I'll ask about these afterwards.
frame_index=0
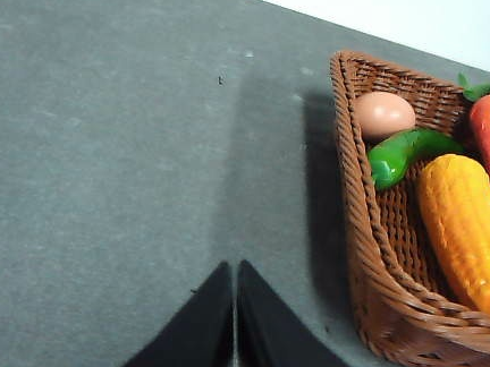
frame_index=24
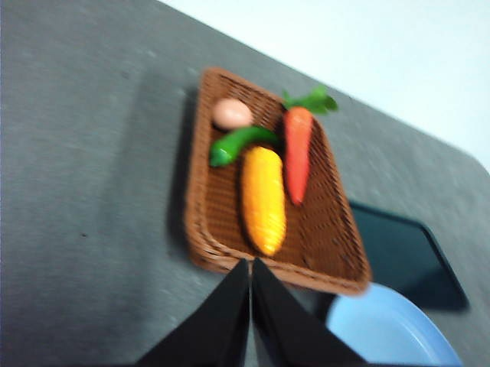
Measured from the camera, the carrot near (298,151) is 46.0 centimeters away.
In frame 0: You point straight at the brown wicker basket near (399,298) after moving 6.8 centimeters to the right and 6.4 centimeters down.
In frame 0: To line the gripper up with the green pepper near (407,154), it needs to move 12.7 centimeters to the right.
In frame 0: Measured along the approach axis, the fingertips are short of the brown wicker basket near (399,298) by 7.8 centimeters.
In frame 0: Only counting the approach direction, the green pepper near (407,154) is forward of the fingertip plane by 25.3 centimeters.
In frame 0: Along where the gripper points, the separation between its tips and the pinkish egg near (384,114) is 29.9 centimeters.
